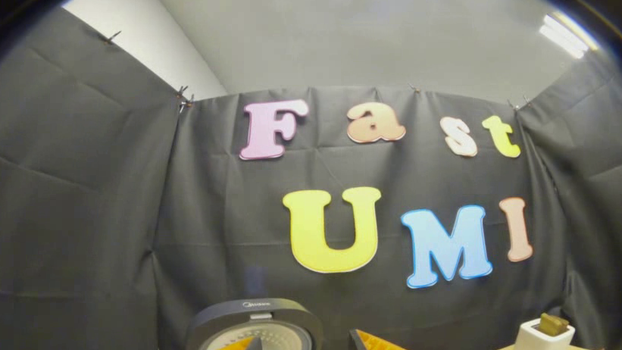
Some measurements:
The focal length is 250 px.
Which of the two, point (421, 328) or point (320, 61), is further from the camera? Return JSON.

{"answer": "point (320, 61)"}

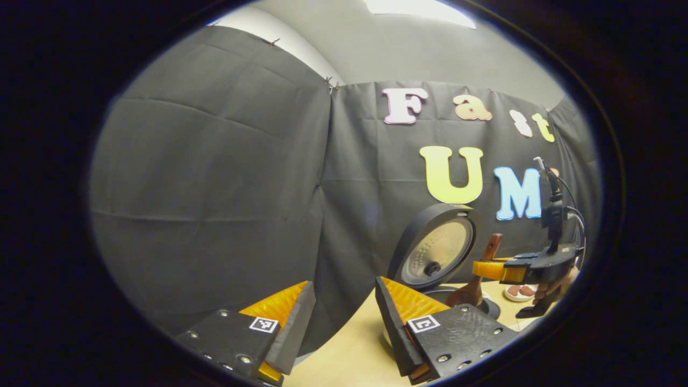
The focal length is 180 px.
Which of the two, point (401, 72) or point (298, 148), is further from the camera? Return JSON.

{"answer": "point (401, 72)"}

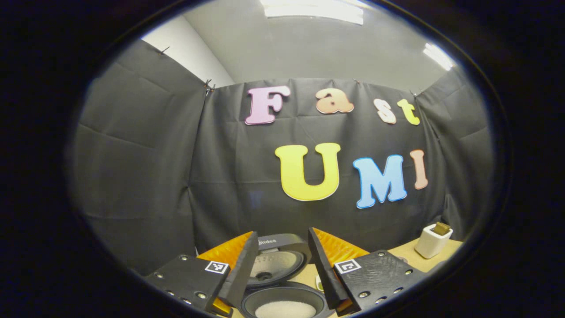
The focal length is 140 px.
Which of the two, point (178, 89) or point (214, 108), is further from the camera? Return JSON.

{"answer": "point (214, 108)"}

